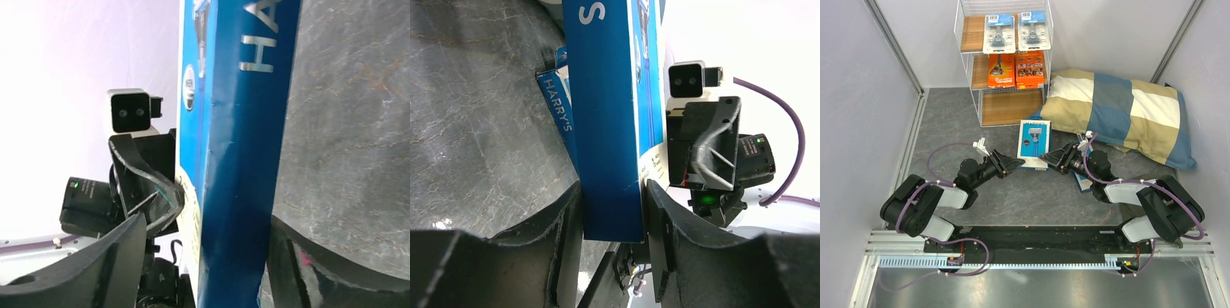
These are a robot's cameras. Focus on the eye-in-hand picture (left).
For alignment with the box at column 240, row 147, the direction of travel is right.
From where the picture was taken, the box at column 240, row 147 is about 116 millimetres away.
